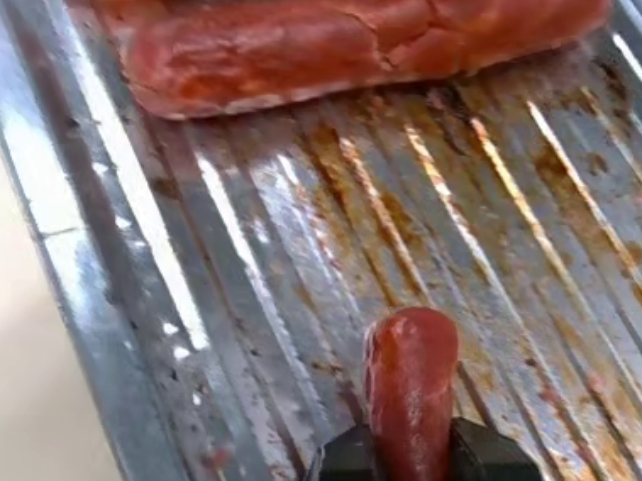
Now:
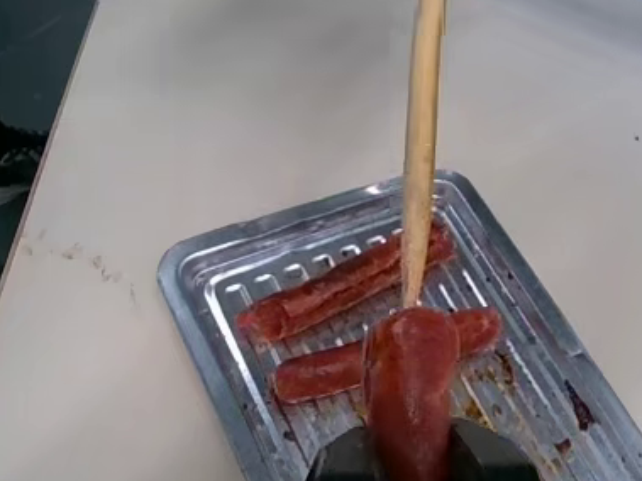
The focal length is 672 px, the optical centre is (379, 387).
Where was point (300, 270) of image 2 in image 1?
out of view
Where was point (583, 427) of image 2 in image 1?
out of view
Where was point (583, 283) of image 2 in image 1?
out of view
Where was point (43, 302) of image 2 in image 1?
out of view
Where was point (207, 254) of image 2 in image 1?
out of view
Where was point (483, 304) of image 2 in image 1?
out of view
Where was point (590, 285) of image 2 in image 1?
out of view
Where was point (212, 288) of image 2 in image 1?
out of view
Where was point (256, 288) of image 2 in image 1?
out of view
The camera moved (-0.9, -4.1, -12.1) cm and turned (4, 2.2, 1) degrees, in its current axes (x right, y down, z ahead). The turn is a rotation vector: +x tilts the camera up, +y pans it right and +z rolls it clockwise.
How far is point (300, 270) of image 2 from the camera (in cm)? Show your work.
In image 1: out of view, so can't triangulate
Estimated depth ≈ 25.6 cm
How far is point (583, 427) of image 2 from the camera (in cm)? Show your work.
In image 1: out of view, so can't triangulate
Estimated depth ≈ 24.5 cm
